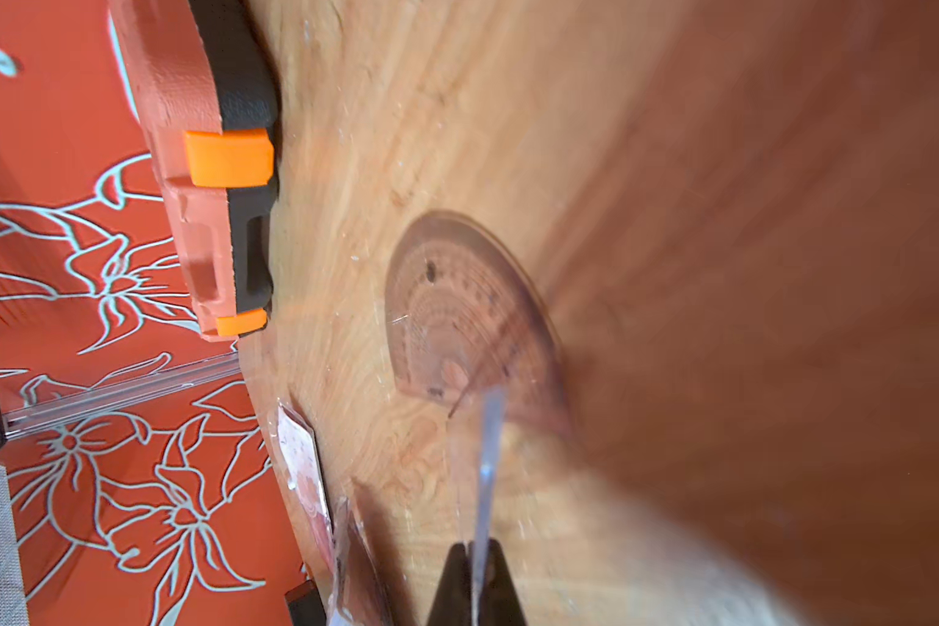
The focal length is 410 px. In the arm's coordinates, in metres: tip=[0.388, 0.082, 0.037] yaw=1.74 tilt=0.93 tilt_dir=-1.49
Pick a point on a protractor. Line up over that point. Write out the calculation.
Protractor: at (471, 337)
Going straight down, the gripper lands at: (556, 511)
Gap right in the picture: about -0.037 m
Gap up in the picture: about 0.035 m
Picture right, in the arm's axes = (cos(yaw), sin(yaw)) = (cos(1.74), sin(1.74)) = (-0.168, 0.986)
Picture up, in the arm's axes = (-sin(yaw), cos(yaw)) = (-0.986, -0.168)
Move = gap right * picture right + gap up * picture up = -0.037 * (-0.168, 0.986) + 0.035 * (-0.986, -0.168) = (-0.028, -0.042) m
New position = tip + move = (0.388, 0.082) + (-0.028, -0.042) = (0.360, 0.040) m
Length of the move = sqrt((-0.028)^2 + (-0.042)^2) = 0.050 m
Already lined up (within 0.02 m)? 0.050 >= 0.02, so no
